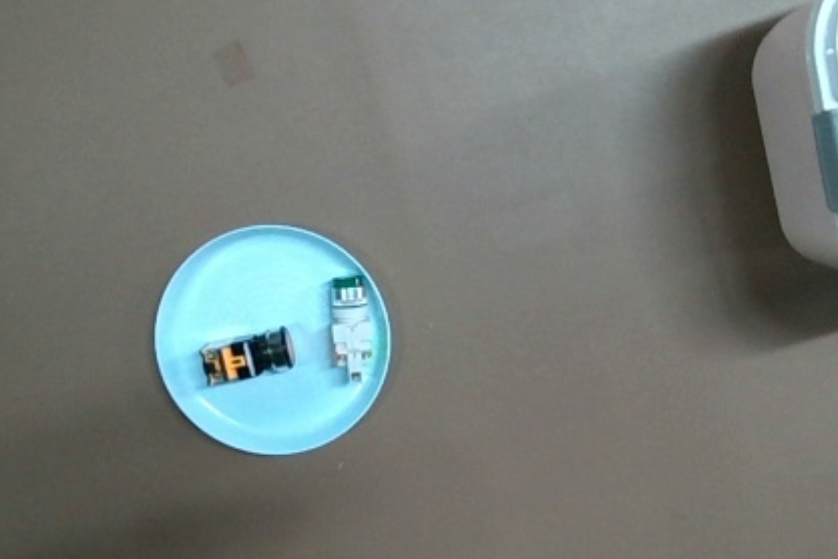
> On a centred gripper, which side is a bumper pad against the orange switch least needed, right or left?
Right
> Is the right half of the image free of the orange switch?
Yes
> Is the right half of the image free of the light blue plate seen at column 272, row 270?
Yes
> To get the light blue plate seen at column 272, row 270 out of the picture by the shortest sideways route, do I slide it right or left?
Left
